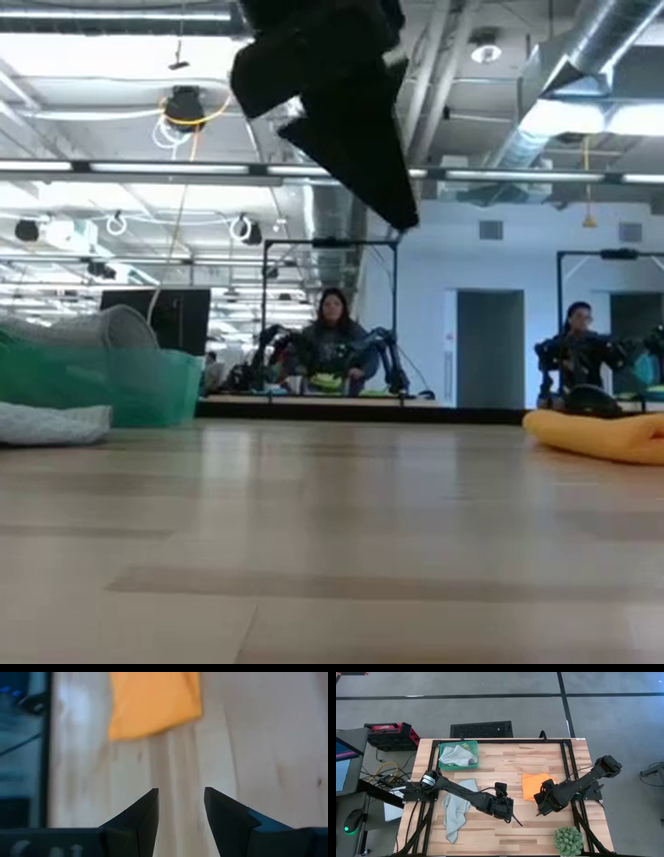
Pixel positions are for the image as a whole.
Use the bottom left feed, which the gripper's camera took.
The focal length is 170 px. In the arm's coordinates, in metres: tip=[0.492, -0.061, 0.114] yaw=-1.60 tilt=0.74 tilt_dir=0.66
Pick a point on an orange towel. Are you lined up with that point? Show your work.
Orange towel: pixel (153, 700)
Going straight down, the gripper lands at: (220, 796)
Offset right in the image ≈ -0.095 m
Offset up in the image ≈ 0.157 m
Image right, in the arm's axes = (cos(yaw), sin(yaw)) = (cos(-1.60), sin(-1.60)) = (-0.029, -1.000)
Image up, in the arm's axes = (-sin(yaw), cos(yaw)) = (1.000, -0.029)
Move = offset right × image right + offset up × image up = -0.095 × (-0.029, -1.000) + 0.157 × (1.000, -0.029) = (0.160, 0.090) m
Goal = tip + move = (0.492, -0.061) + (0.160, 0.090) = (0.652, 0.029) m
Length of the move = √(0.160² + 0.090²) = 0.184 m
Lined up (within 0.02 m)? 0.184 ≥ 0.02, so no
